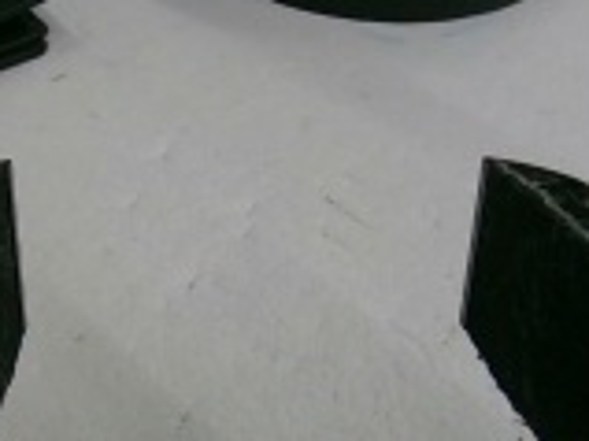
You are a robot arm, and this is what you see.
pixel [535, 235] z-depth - 100 mm
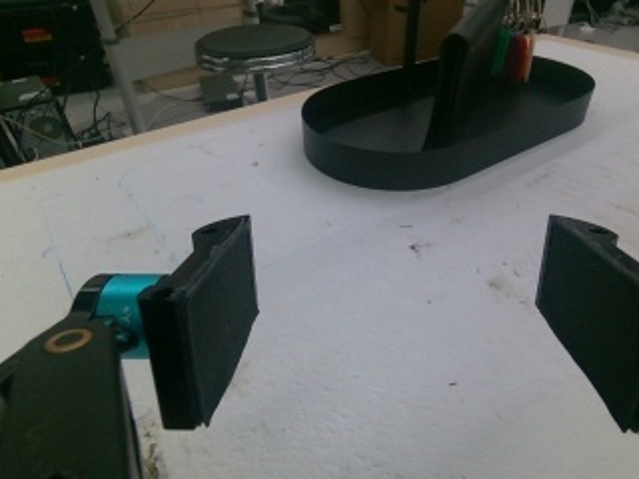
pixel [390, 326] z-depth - 209 mm
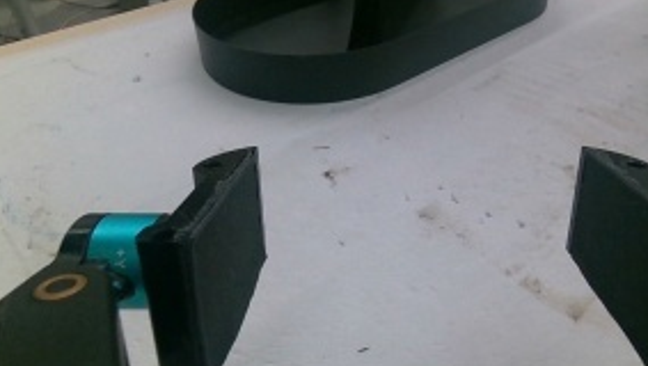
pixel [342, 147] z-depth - 250 mm
